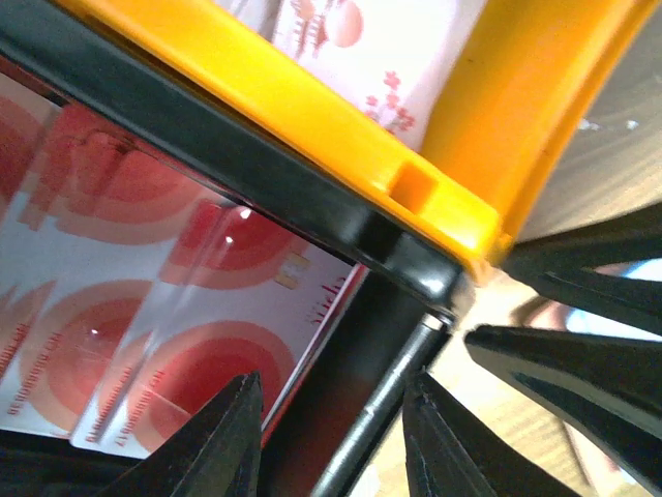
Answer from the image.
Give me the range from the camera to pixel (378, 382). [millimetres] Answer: Approximately 115 mm.
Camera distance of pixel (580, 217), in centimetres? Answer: It's roughly 16.9 cm from the lens.
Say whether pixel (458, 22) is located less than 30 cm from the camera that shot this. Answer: yes
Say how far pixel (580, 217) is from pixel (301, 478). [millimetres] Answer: approx 149 mm
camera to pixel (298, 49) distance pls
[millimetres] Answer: Roughly 111 mm from the viewpoint.
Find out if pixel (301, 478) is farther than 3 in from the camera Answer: yes
